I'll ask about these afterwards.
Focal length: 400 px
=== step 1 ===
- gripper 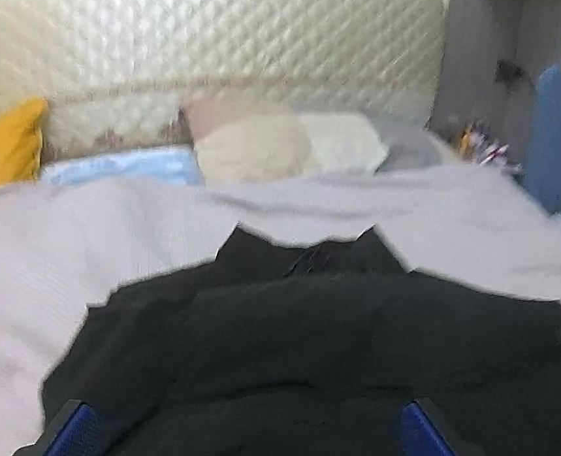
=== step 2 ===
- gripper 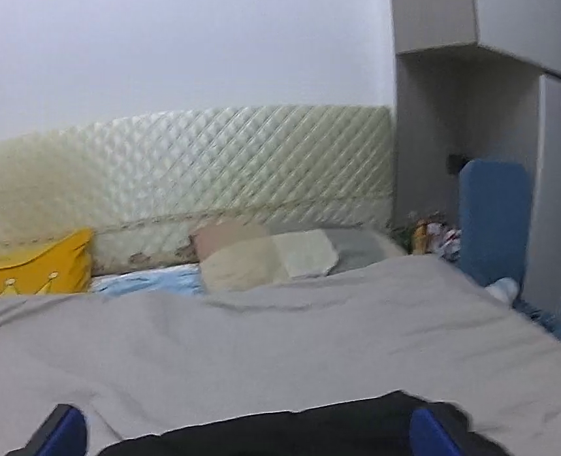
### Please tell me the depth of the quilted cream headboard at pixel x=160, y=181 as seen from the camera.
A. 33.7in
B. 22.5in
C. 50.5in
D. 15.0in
C

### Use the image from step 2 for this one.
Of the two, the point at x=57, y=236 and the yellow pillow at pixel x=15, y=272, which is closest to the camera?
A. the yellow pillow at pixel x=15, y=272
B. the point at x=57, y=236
A

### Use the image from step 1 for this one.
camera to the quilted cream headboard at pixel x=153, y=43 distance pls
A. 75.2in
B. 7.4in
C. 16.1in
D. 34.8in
D

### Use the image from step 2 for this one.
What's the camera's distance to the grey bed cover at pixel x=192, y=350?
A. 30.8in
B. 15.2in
A

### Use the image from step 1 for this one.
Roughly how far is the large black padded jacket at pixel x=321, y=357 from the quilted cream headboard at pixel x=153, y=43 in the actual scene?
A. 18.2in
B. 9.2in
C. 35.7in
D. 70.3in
C

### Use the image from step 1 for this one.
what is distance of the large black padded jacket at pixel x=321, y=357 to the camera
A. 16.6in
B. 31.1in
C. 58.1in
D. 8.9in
D

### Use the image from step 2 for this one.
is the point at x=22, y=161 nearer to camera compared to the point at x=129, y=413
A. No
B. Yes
A

